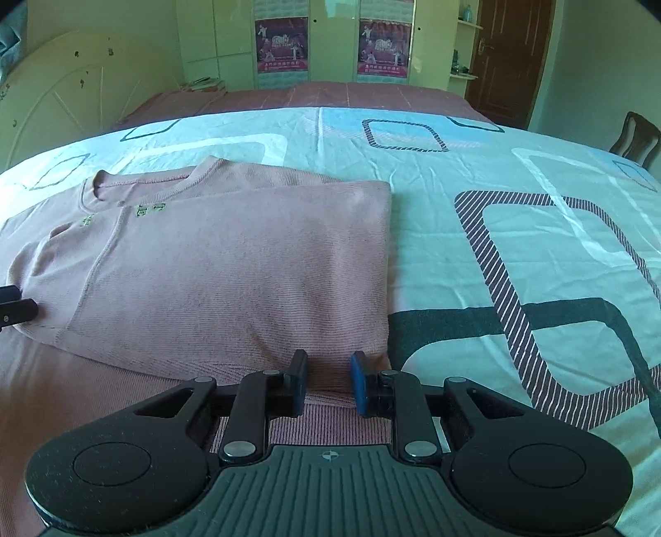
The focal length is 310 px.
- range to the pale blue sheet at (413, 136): 0.37 m
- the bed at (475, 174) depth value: 0.31 m
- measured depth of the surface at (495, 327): 0.18 m
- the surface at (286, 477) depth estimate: 0.05 m
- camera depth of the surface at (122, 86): 1.14 m
